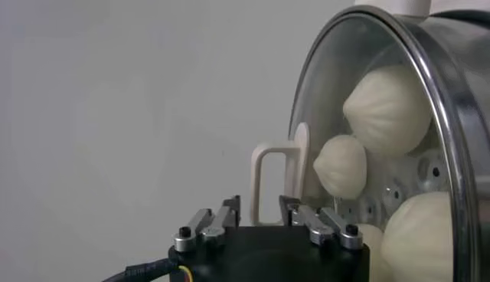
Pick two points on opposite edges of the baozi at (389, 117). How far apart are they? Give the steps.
Physical size ≈ 7.6 cm
Opposite edges: (369, 72), (406, 153)
Size in the image = sqrt((406 - 369)^2 + (153 - 72)^2) = 89 px
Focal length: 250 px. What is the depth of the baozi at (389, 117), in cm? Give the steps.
Depth = focal length * physical size / size in the image = 250 * 7.6 / 89 = 21.3 cm
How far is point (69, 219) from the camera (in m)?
0.584
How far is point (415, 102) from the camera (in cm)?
19.4
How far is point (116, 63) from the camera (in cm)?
52.9
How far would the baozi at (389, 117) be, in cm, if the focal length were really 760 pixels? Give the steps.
Depth = focal length * physical size / size in the image = 760 * 7.6 / 89 = 64.9 cm
